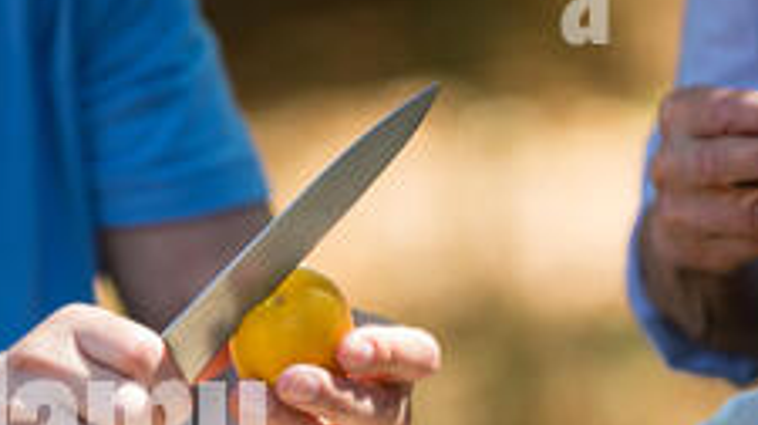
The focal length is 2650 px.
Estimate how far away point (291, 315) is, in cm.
118.7
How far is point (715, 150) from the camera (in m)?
1.40
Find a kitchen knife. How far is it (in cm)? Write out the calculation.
Pixel: (288, 237)
Opposite edges: (173, 355), (436, 86)
Size in pixels = √((436 - 173)² + (355 - 86)²) = 376 px
Real size ≈ 16.1 cm
Depth = focal length · real size / size in pixels = 2650 · 16.1 / 376 = 113.5 cm
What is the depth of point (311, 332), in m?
1.20
